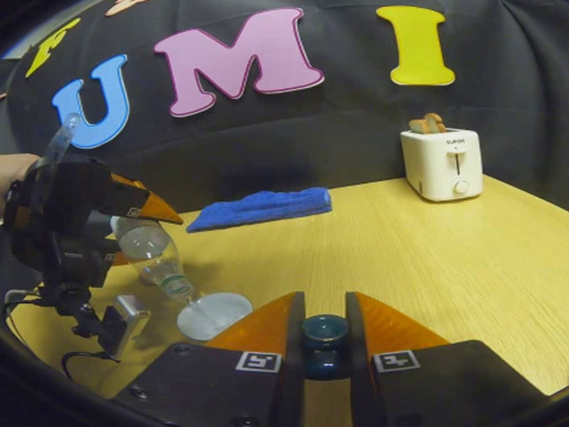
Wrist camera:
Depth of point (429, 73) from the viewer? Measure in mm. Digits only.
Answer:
475
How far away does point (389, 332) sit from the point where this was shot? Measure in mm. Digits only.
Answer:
89
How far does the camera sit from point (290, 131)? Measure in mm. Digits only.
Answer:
606
